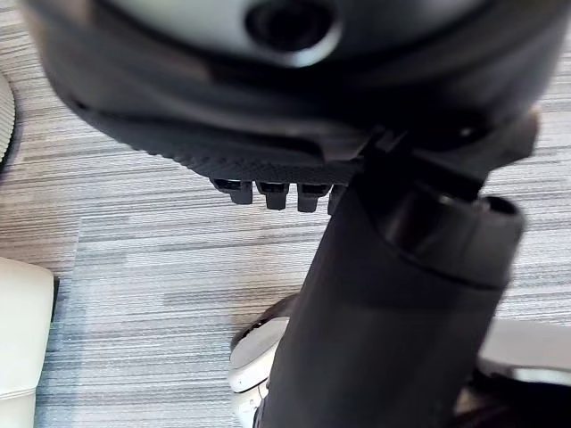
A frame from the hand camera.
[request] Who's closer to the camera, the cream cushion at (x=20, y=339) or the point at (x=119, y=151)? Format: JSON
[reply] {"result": "cream cushion at (x=20, y=339)"}
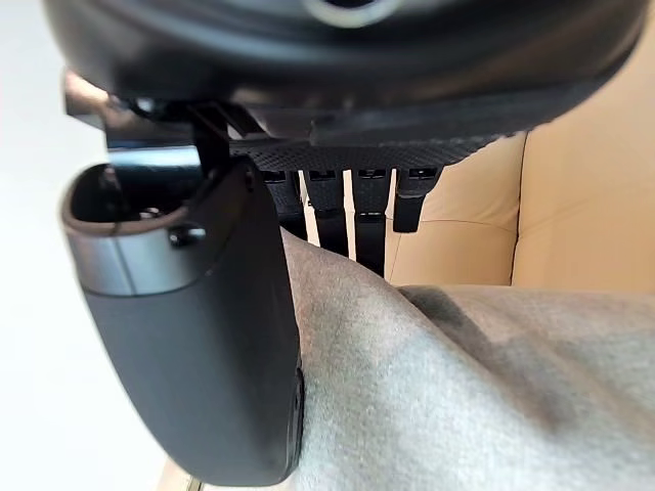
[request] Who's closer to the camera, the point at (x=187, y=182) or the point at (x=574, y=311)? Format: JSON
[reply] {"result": "point at (x=187, y=182)"}
